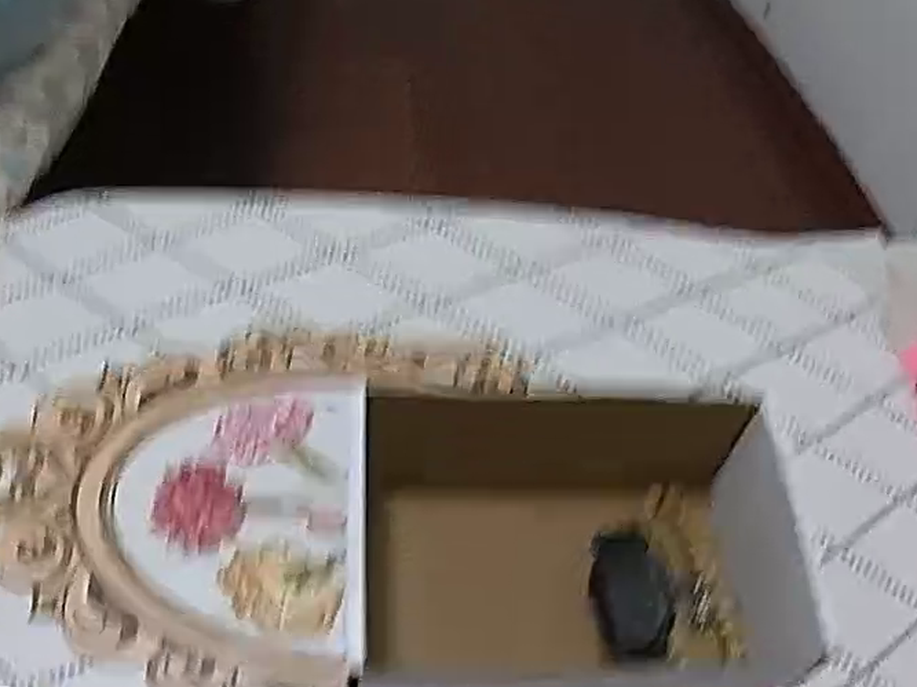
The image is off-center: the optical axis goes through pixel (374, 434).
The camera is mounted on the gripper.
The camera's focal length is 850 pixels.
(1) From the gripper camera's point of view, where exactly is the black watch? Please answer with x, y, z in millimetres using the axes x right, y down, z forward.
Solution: 92, 54, 308
